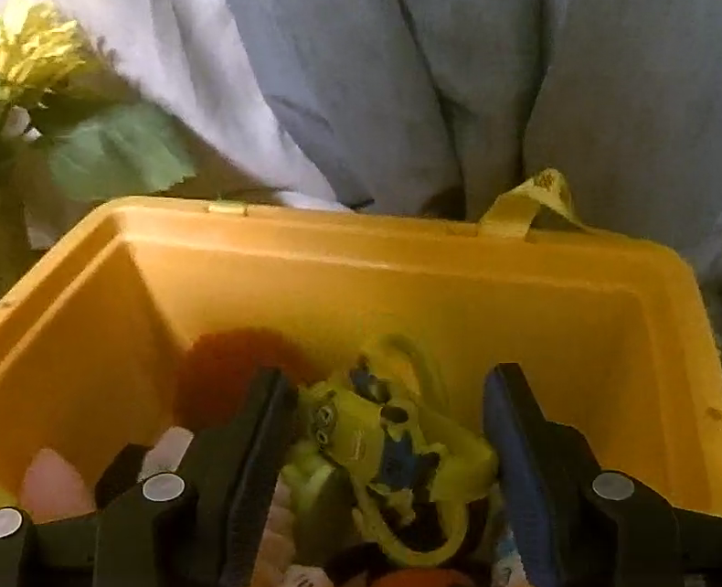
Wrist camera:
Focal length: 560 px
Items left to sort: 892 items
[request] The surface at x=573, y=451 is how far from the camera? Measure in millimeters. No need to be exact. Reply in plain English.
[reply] It's about 88 mm away.
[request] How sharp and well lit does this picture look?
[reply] Rather dim and slightly blurry
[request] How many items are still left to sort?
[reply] There are 892 items left to sort.
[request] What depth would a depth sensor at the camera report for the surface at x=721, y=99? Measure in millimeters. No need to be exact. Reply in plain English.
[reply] It's roughly 218 mm from the lens.
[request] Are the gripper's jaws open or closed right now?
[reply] Open, around a toy
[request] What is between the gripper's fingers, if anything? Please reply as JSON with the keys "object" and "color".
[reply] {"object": "minion toy", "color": "yellow and blue"}
